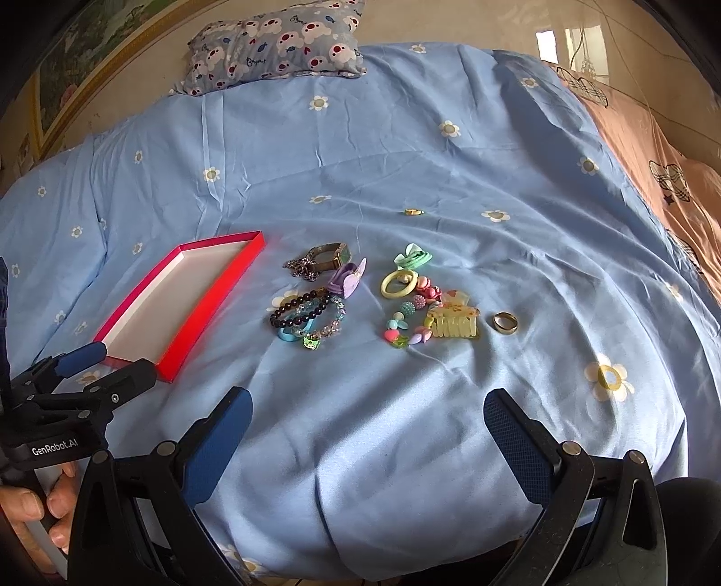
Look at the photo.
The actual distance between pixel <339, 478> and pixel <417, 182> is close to 521 mm.
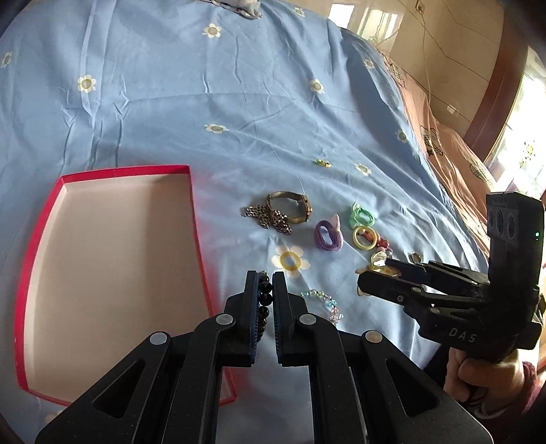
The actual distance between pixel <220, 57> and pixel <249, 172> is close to 349 mm.
